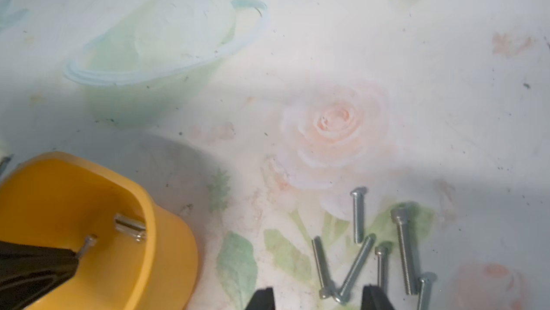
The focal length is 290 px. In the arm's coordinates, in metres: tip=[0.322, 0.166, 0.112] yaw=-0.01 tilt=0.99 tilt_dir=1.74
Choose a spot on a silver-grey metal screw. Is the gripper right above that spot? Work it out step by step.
Silver-grey metal screw: pixel (341, 297)
Where the gripper would land: (354, 303)
Gap right in the picture ≈ -0.008 m
Gap up in the picture ≈ 0.003 m
Picture right, in the arm's axes = (cos(yaw), sin(yaw)) = (cos(-0.01), sin(-0.01)) = (1.000, -0.010)
Picture up, in the arm's axes = (-sin(yaw), cos(yaw)) = (0.010, 1.000)
Move = gap right * picture right + gap up * picture up = -0.008 * (1.000, -0.010) + 0.003 * (0.010, 1.000) = (-0.008, 0.003) m
New position = tip + move = (0.322, 0.166) + (-0.008, 0.003) = (0.314, 0.169) m
Length of the move = sqrt((-0.008)^2 + 0.003^2) = 0.009 m
Lined up (within 0.02 m)? 0.009 < 0.02, so yes
